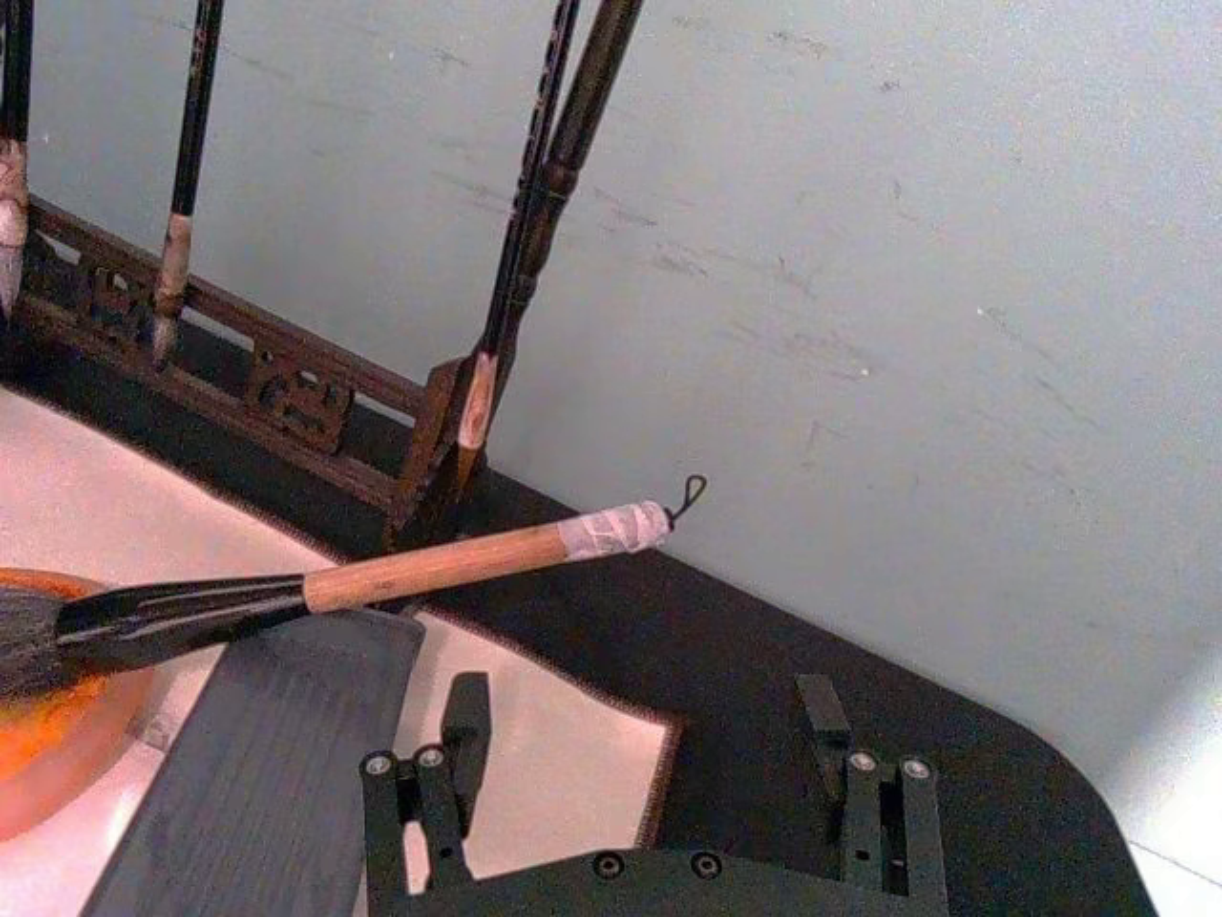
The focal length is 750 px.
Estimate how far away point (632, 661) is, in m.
0.374
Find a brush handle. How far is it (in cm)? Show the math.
Position in the image: (625, 530)
Endpoints: (304, 592), (668, 521)
Apparent size = √((668 - 304)² + (592 - 521)²) = 371 px
True size ≈ 11.4 cm
Distance = focal length · true size / apparent size = 750 · 11.4 / 371 = 23.0 cm
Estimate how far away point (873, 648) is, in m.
0.472
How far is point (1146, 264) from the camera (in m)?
0.360
